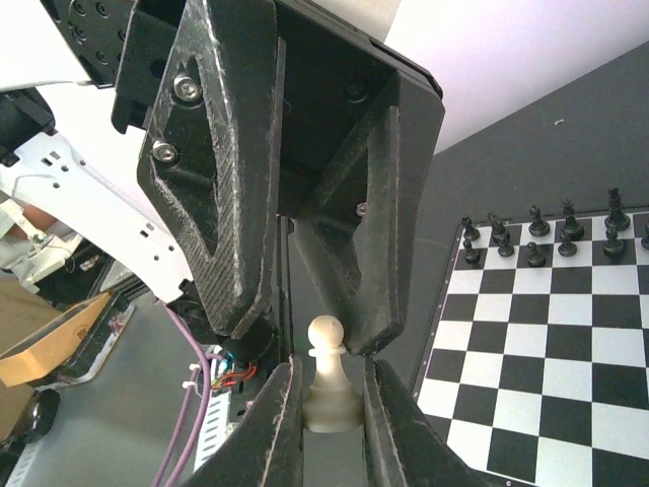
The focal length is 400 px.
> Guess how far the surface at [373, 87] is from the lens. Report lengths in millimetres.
121 millimeters.
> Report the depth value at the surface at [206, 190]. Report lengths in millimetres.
115 millimeters.
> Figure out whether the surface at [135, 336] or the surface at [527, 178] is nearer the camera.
The surface at [527, 178].
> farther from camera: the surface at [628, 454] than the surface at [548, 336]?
No.
